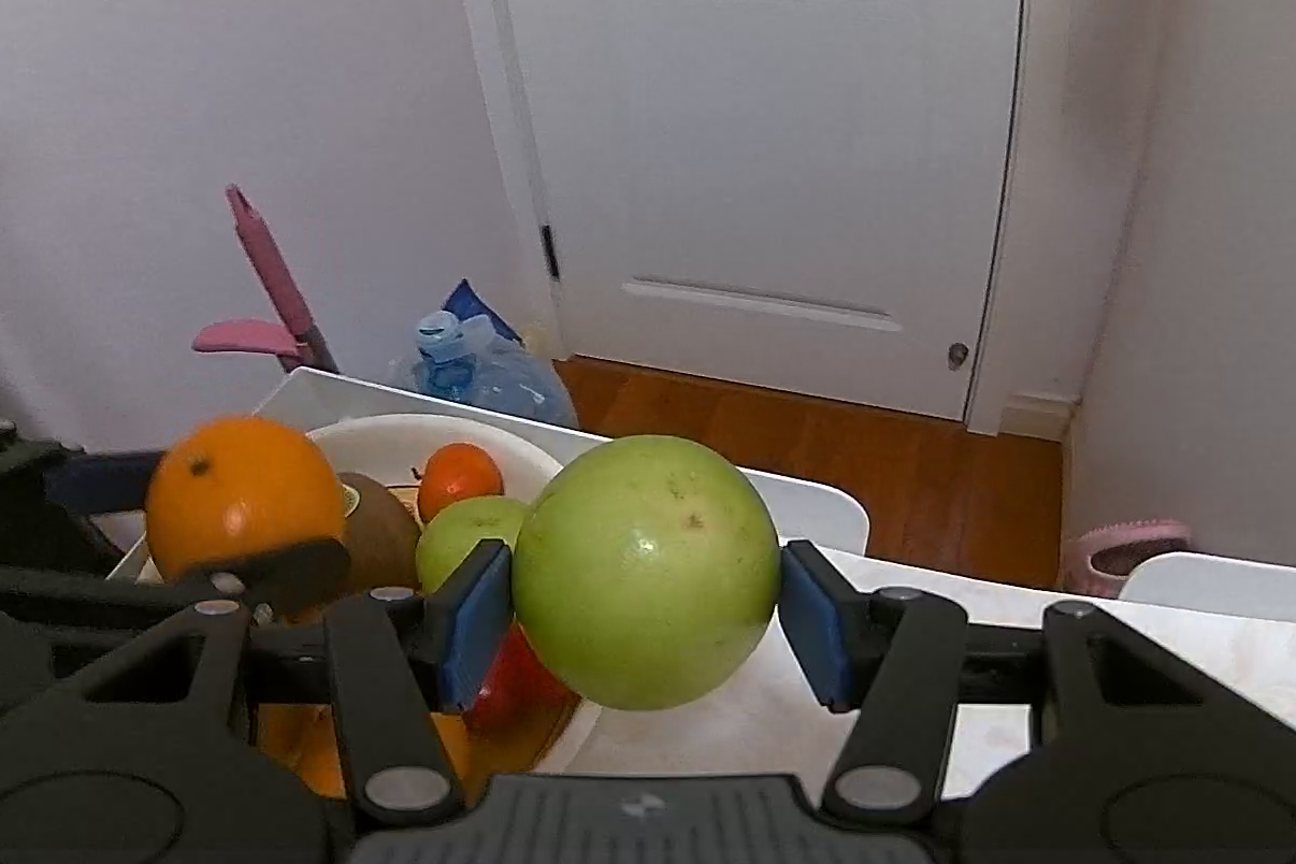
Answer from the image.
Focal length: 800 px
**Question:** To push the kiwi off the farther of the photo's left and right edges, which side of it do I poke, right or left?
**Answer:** Left

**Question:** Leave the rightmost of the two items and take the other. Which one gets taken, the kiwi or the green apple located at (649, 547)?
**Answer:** The kiwi

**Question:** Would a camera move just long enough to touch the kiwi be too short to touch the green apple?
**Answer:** No

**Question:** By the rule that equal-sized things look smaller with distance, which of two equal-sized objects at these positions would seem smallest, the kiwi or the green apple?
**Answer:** The kiwi

